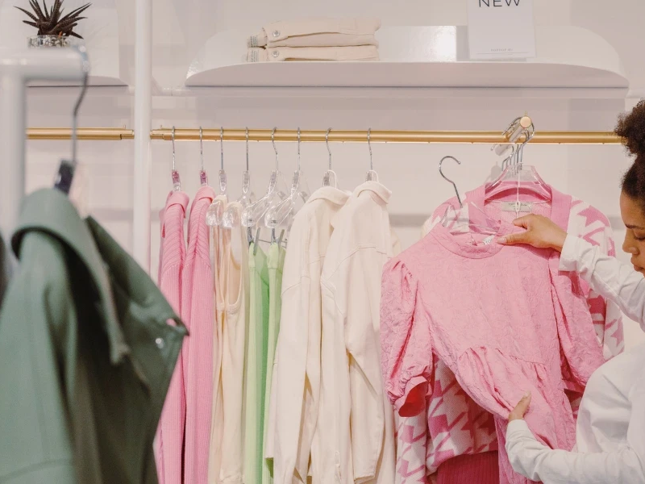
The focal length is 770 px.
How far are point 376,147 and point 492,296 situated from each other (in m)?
1.02

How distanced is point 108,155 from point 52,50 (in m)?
1.94

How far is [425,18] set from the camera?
2686 millimetres

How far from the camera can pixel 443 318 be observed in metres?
1.72

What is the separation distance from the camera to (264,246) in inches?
103

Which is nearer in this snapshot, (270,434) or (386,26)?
(270,434)

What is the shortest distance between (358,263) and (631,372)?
0.71 metres

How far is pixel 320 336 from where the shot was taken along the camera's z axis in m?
1.88

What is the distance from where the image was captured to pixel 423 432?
185cm

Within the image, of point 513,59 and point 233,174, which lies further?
point 233,174

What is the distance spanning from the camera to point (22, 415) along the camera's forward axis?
637mm

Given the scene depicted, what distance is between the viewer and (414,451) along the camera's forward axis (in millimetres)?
1838

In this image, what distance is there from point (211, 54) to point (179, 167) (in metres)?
0.46

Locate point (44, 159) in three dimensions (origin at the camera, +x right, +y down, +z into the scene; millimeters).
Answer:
(-994, -296, 2744)

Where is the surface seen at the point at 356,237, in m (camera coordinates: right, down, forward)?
(0.09, -0.01, 1.92)

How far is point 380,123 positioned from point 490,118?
1.25 ft

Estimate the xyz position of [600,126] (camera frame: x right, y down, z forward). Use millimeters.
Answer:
(965, -402, 2668)

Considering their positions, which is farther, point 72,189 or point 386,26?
point 386,26

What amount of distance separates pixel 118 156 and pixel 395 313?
4.56 ft

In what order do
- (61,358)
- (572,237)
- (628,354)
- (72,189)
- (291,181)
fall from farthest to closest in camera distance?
(291,181)
(572,237)
(628,354)
(72,189)
(61,358)

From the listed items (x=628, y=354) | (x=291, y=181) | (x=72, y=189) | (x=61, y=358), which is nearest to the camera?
(x=61, y=358)

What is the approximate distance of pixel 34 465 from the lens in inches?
24.6

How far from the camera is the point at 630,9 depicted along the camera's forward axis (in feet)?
8.83
